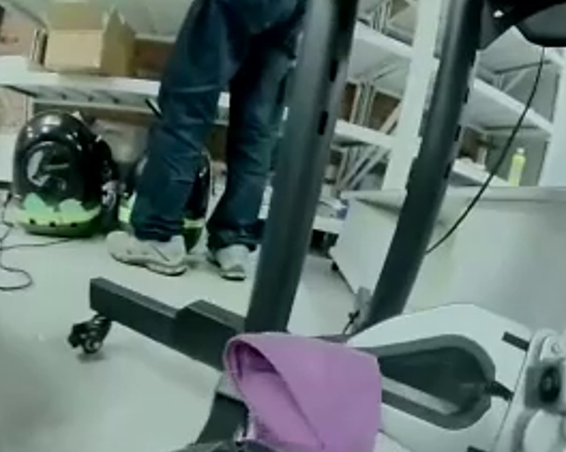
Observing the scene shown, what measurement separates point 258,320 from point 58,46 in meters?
1.29

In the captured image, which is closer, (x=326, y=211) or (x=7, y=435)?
(x=7, y=435)

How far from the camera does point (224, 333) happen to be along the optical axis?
35.8 cm

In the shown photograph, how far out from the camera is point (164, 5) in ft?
4.10

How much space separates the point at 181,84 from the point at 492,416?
896 millimetres

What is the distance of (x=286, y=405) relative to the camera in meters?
0.14

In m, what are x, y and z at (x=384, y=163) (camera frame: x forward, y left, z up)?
(1.934, -0.599, 0.373)

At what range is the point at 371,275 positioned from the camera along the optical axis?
3.248 feet

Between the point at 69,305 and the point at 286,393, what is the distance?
59.2cm

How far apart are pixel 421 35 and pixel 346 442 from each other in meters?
1.68

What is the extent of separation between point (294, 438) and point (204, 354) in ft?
0.88

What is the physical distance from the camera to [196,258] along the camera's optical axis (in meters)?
1.05

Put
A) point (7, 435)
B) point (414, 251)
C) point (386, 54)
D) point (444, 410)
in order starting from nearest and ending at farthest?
point (444, 410), point (7, 435), point (414, 251), point (386, 54)

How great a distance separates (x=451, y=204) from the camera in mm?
736

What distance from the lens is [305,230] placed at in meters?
0.33

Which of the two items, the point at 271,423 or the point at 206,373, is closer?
the point at 271,423

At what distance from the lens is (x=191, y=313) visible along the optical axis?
370mm

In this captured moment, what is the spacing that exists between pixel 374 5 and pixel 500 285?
1.81 m

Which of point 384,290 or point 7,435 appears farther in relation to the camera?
point 384,290

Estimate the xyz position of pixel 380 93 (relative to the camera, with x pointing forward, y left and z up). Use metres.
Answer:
(1.983, -0.602, 0.821)

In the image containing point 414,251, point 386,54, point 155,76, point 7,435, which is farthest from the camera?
point 155,76

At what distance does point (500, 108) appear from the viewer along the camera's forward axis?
5.330 ft

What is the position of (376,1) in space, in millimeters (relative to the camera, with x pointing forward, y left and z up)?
(1682, -536, 1255)
